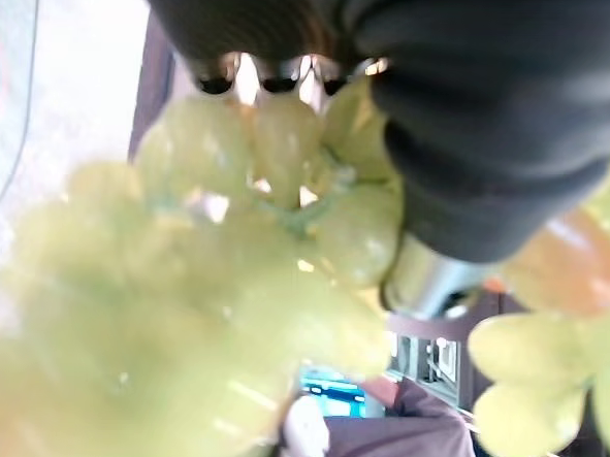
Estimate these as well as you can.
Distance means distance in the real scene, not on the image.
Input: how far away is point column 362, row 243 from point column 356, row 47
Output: That's roughly 38 millimeters.
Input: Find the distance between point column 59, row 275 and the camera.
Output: 76 millimeters, roughly.
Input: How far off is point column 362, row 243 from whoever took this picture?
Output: Approximately 71 millimeters.
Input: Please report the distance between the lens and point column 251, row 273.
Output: Roughly 75 millimeters.
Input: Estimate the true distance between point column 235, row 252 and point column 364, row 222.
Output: It comes to 30 millimeters.
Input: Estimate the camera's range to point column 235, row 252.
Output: 75 millimeters or so.
